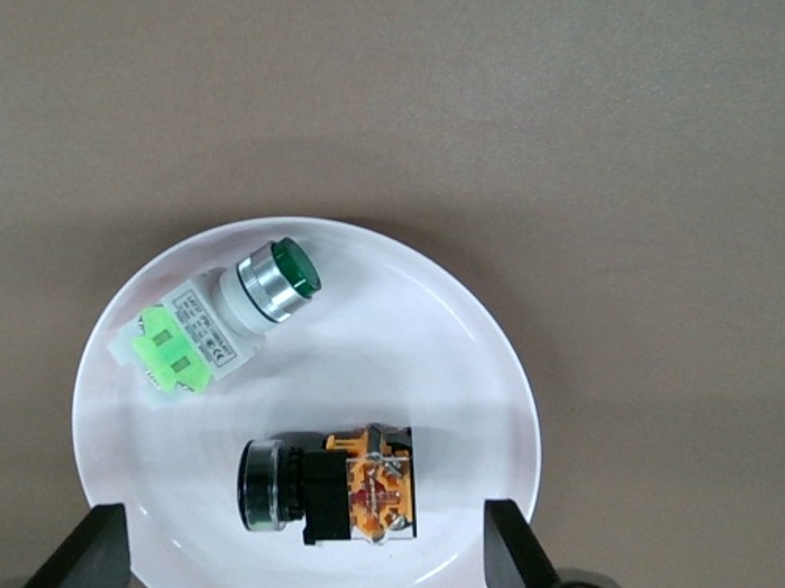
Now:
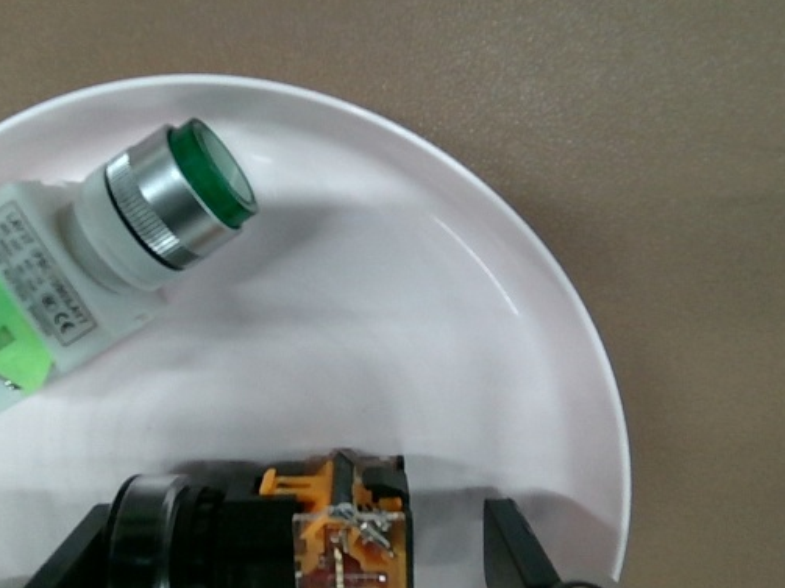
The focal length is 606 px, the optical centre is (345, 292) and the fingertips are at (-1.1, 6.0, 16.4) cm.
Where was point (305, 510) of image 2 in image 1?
[352, 456]
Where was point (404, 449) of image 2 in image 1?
[411, 421]
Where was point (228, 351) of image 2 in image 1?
[305, 365]
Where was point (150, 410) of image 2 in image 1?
[260, 400]
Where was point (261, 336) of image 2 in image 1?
[324, 356]
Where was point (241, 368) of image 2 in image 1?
[312, 375]
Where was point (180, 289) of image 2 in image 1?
[274, 329]
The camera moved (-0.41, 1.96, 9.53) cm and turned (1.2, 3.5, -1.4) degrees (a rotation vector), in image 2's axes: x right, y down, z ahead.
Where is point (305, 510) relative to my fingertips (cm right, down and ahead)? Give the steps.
In image 1: (352, 456)
Lens distortion: small
With the camera's turn undone = (352, 456) rotated by (-1.2, -3.5, 1.4) degrees = (311, 470)
Parallax in y = 470 - 510 = -40 px
Pixels from centre = 470 - 292 = 178 px
Depth = (focal length * move down - pixels from centre * move ahead) / parallax = (606 * 1.96 - 178 * 9.53) / (-40) = (1187.76 - 1696.34) / (-40) = -508.58 / (-40) = 12.7 cm
Right of the camera = (x - centre x) * depth / focal length = (305 - 345) * 12.7 / 606 = -0.8 cm
Down from the camera = (y - centre y) * depth / focal length = (510 - 292) * 12.7 / 606 = 4.6 cm
Offset = (right, down, depth) - fingertips = (-0.8, 4.6, 12.7) - (-1.1, 6.0, 16.4) = (0.3, -1.4, -3.7) cm
Between the fingers? maybe
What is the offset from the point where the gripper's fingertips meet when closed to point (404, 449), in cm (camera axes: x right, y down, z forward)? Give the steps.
In image 1: (411, 421)
Lens distortion: small
With the camera's turn undone = (411, 421) rotated by (-1.2, -3.5, 1.4) degrees = (371, 435)
Parallax in x = 371 - 404 = -33 px
Pixels from centre = 371 - 345 = 26 px
Depth = (focal length * move right - pixels from centre * move ahead) / parallax = (606 * (-0.41) - 26 * 9.53) / (-33) = (-248.46 - 247.78) / (-33) = -496.24 / (-33) = 15.0 cm
Right of the camera = (x - centre x) * depth / focal length = (404 - 345) * 15.0 / 606 = 1.5 cm
Down from the camera = (y - centre y) * depth / focal length = (449 - 292) * 15.0 / 606 = 3.9 cm
Offset = (right, down, depth) - fingertips = (1.5, 3.9, 15.0) - (-1.1, 6.0, 16.4) = (2.6, -2.1, -1.4) cm
Between the fingers? no
